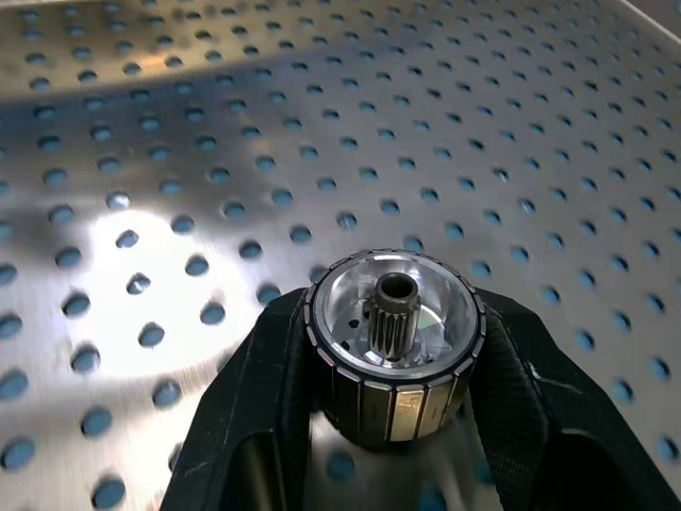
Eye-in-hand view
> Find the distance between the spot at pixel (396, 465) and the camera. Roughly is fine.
9 centimetres
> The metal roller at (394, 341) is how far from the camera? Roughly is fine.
8 centimetres
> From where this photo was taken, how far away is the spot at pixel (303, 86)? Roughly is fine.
17 centimetres
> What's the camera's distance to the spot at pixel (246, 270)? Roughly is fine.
12 centimetres
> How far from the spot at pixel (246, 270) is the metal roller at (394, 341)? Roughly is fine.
6 centimetres
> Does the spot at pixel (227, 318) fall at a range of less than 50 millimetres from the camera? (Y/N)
N
